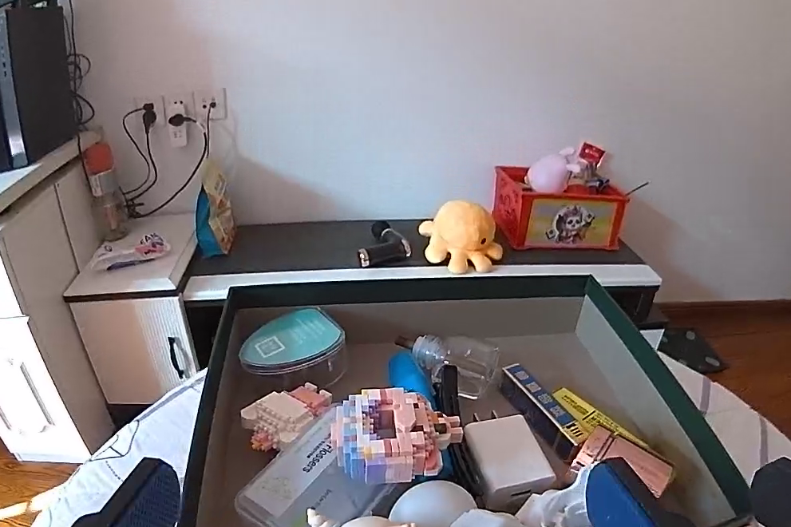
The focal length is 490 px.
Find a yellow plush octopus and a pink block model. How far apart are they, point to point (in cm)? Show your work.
Yellow plush octopus: at (460, 238), depth: about 111.5 cm
Pink block model: at (389, 433), depth: about 23.3 cm
Offset across the image: about 30.4 cm
Depth offset = 111.5 - 23.3 = 88.2 cm
Total distance = sqrt(offset across the image^2 + depth offset^2) = sqrt(30.4^2 + 88.2^2) = 93.3 cm
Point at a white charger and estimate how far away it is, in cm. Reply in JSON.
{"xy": [506, 452], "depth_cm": 26.3}
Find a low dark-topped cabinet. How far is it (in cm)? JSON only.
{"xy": [309, 249], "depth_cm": 121.5}
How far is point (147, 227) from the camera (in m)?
1.20
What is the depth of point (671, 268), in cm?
158.7
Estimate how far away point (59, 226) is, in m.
0.95
